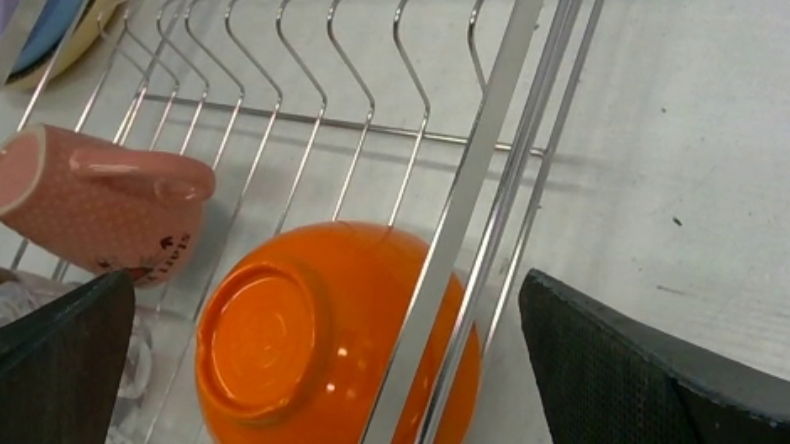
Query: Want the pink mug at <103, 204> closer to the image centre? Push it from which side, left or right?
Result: Left
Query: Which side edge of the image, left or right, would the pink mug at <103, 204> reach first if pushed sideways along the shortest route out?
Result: Left
